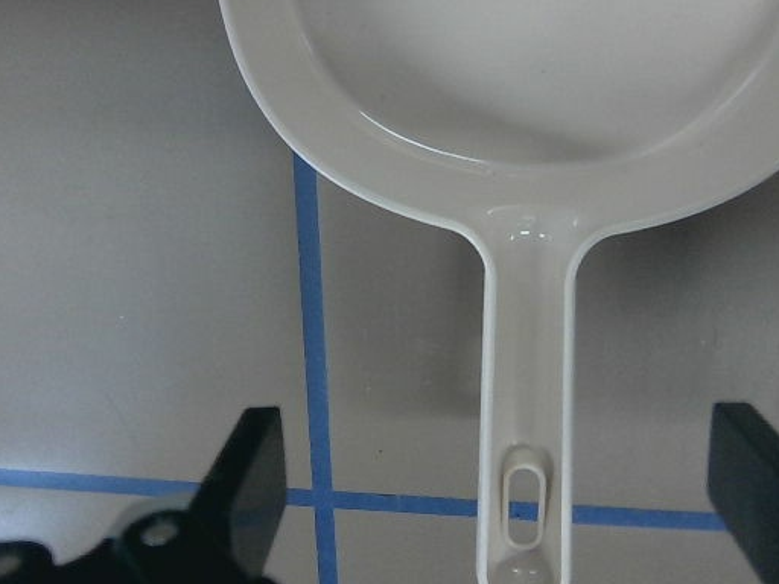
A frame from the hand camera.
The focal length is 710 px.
fingertip distance (the handle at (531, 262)) ... 10.3 cm
